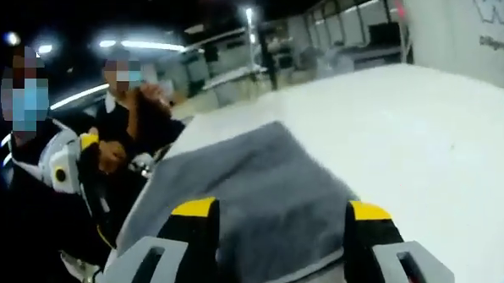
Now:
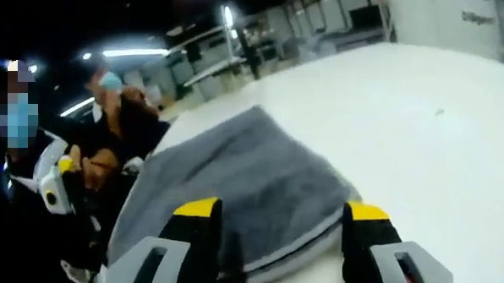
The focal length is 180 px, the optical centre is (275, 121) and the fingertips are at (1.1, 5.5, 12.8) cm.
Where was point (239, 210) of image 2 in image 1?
[262, 229]
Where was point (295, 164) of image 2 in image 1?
[319, 188]
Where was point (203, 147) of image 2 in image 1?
[222, 157]
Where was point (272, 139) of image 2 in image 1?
[295, 158]
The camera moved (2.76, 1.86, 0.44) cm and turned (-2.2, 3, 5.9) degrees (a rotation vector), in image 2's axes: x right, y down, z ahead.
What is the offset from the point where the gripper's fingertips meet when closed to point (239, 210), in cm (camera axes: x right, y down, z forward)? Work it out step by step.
Same point in image 1: (262, 229)
Lens distortion: too large to triangulate
Depth by eye ≈ 16.7 cm
Right of the camera ≈ -3.7 cm
Down from the camera ≈ 9.2 cm
Offset = (right, down, depth) - fingertips = (-3.7, 9.2, 16.7) - (1.1, 5.5, 12.8) = (-4.8, 3.7, 3.9) cm
Is that point where the fingertips would close? no
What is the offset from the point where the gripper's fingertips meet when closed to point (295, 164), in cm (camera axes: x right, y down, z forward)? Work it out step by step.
Same point in image 1: (319, 188)
Lens distortion: too large to triangulate
Depth by eye ≈ 21.1 cm
Right of the camera = (x - centre x) * depth / focal length = (295 - 275) * 21.1 / 180 = 2.3 cm
Down from the camera = (y - centre y) * depth / focal length = (164 - 121) * 21.1 / 180 = 5.0 cm
Offset = (right, down, depth) - fingertips = (2.3, 5.0, 21.1) - (1.1, 5.5, 12.8) = (1.2, -0.5, 8.3) cm
Is that point where the fingertips would close? no
